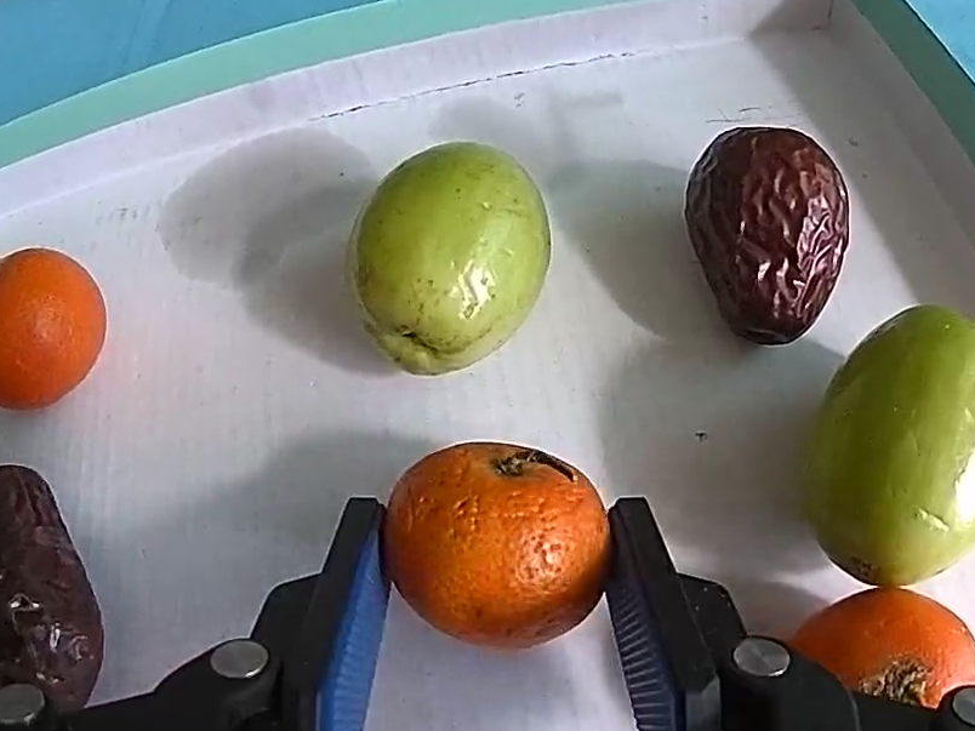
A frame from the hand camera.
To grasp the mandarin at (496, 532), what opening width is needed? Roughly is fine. 34mm
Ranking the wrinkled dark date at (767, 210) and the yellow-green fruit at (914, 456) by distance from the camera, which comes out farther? the wrinkled dark date
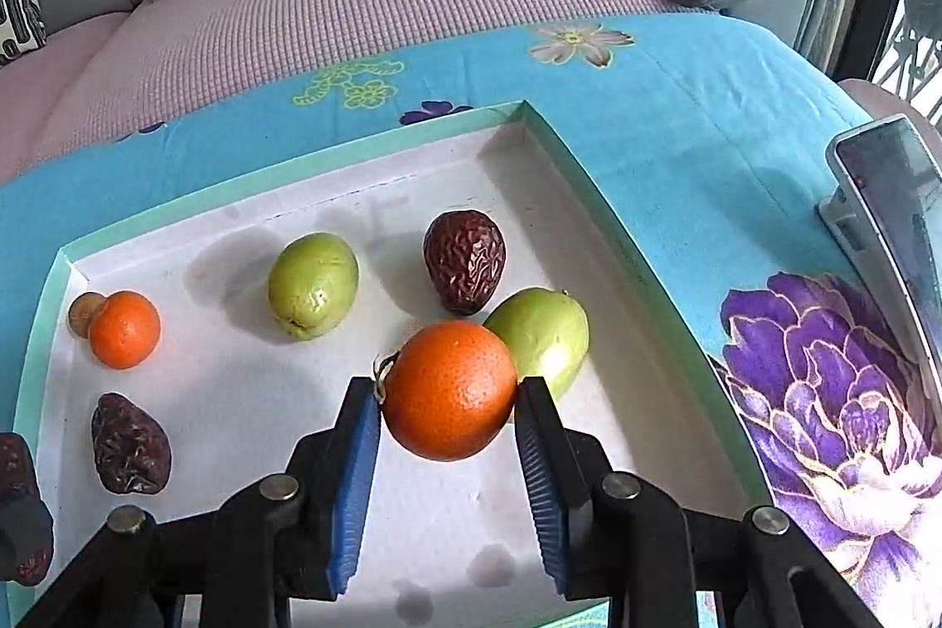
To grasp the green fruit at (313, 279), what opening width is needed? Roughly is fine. 42mm
